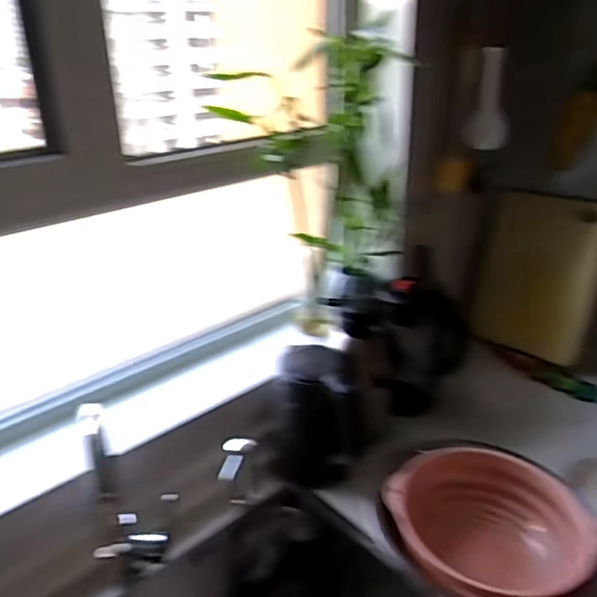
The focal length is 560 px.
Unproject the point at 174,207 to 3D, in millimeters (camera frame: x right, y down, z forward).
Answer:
(-246, -182, 1105)

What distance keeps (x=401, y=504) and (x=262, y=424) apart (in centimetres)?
30.1

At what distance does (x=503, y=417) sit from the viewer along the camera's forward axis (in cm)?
127.6

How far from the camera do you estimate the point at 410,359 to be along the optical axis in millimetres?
1185

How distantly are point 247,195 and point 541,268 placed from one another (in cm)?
76.3

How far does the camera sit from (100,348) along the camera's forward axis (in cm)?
112.5

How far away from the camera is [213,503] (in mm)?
973

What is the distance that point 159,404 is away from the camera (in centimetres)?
99.7

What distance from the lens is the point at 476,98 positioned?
3.921 ft

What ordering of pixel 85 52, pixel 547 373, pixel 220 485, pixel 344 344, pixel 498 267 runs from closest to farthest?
pixel 85 52, pixel 220 485, pixel 344 344, pixel 547 373, pixel 498 267

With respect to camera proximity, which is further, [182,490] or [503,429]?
[503,429]

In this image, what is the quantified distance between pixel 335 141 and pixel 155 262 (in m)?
0.44

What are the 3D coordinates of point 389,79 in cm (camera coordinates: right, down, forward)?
(17.9, -43.4, 110.2)

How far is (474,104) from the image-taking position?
120.2cm

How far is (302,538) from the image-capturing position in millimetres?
1010

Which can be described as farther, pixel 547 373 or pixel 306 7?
pixel 547 373

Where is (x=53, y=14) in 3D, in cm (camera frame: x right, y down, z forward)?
(-34.5, -39.9, 77.2)

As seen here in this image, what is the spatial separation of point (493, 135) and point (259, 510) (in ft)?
2.94

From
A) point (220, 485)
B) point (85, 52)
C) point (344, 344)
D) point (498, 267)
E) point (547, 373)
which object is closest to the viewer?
point (85, 52)

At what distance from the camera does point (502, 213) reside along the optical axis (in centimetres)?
150.7

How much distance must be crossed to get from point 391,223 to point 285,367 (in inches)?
18.20

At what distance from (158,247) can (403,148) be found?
540 millimetres

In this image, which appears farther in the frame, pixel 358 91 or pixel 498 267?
pixel 498 267
